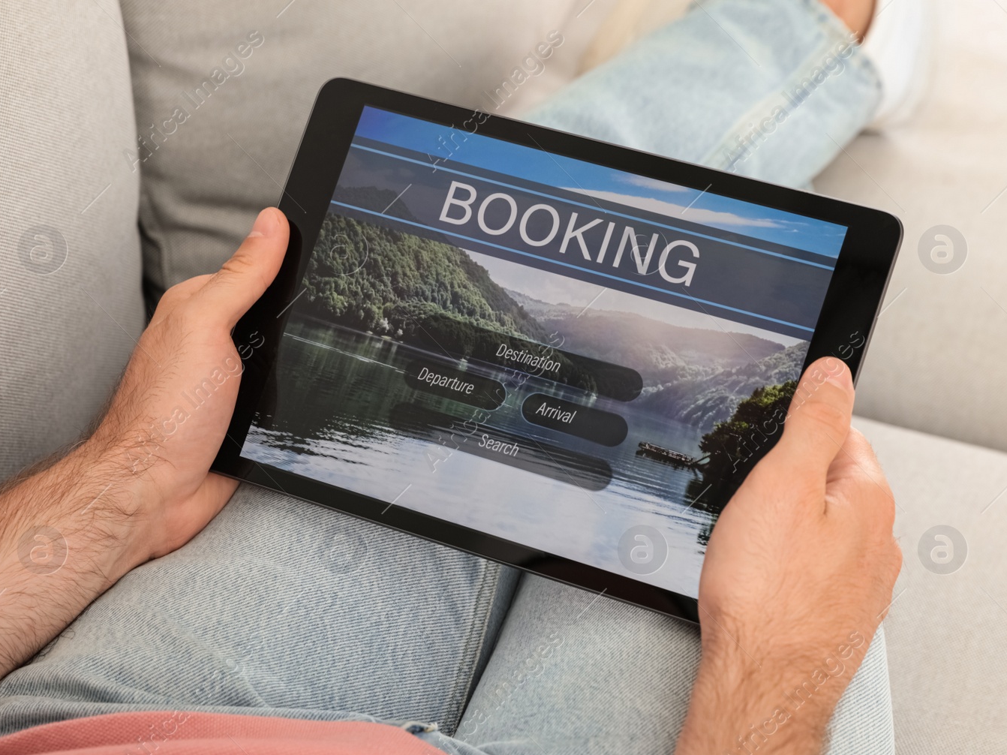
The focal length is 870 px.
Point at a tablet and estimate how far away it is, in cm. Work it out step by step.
Location: (536, 338)
Endpoints: (238, 329), (863, 348)
Size in the image = √((863 - 238)² + (348 - 329)²) = 625 px
Real size ≈ 24.0 cm
Distance from the camera = focal length · real size / size in the image = 870 · 24.0 / 625 = 33.4 cm
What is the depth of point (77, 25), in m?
0.358
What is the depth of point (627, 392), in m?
0.329
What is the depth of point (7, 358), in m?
0.344
